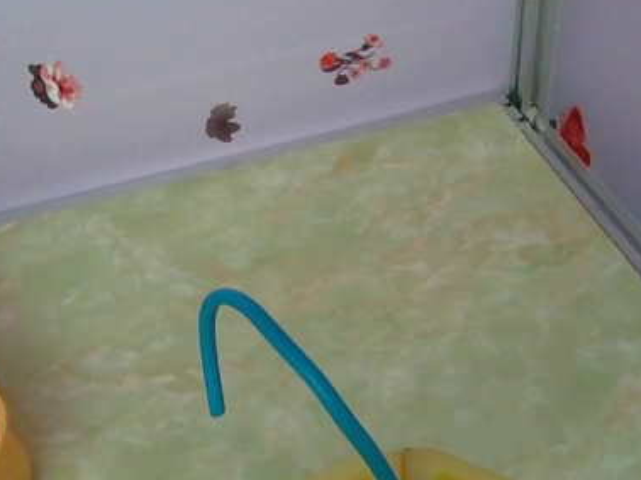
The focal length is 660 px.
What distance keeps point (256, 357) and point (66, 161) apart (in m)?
0.29

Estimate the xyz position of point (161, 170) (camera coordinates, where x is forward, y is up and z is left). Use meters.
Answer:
(0.658, 0.068, 0.152)

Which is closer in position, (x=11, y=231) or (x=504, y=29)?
(x=11, y=231)

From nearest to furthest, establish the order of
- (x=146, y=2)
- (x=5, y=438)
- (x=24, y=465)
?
(x=5, y=438) < (x=24, y=465) < (x=146, y=2)

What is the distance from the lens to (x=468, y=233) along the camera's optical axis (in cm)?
52.2

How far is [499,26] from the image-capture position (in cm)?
63.8

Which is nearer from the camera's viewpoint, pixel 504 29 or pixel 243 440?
pixel 243 440

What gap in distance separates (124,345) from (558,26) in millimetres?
478

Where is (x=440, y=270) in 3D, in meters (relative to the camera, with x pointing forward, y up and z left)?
(0.500, -0.023, -0.092)

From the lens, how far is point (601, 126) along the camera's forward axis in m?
0.59

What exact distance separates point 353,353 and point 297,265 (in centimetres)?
9.7

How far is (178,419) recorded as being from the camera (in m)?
0.44

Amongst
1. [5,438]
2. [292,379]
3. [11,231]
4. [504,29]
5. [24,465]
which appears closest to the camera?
[5,438]

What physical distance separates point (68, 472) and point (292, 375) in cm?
14.8

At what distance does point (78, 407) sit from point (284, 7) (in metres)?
0.36

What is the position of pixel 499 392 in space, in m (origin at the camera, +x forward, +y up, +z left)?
(0.419, -0.099, -0.116)

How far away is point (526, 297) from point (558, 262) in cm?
4.5

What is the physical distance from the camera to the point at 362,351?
45.7 centimetres

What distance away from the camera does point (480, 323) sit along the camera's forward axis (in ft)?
1.51

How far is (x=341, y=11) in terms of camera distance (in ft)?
1.95

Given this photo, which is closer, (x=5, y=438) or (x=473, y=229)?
(x=5, y=438)

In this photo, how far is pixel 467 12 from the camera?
0.62 meters

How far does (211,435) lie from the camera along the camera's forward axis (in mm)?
430
